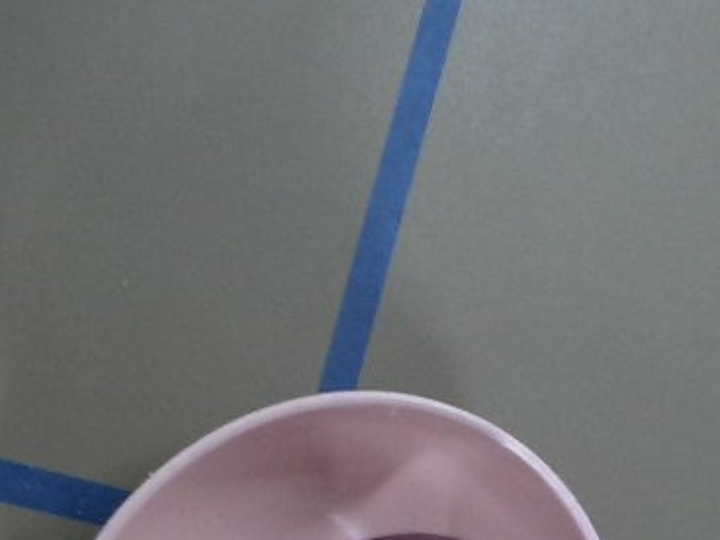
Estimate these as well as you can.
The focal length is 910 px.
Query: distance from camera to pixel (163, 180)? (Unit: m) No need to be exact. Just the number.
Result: 0.23
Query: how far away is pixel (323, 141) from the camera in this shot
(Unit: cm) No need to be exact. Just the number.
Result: 24
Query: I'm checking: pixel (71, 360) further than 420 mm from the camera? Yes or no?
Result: No
